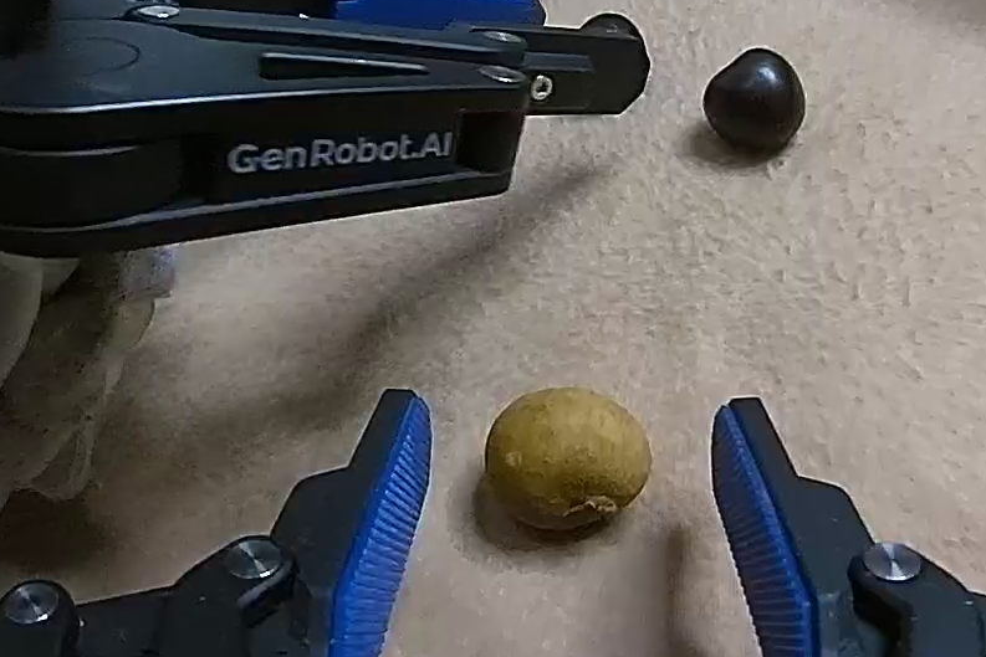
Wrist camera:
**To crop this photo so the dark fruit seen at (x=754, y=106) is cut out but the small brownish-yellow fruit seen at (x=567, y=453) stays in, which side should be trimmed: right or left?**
right

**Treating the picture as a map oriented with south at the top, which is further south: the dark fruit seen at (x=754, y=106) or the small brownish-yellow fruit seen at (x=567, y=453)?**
the dark fruit

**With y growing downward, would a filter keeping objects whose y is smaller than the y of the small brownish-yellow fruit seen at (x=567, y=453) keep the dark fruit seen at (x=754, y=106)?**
yes

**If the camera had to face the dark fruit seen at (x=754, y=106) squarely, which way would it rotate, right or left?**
right

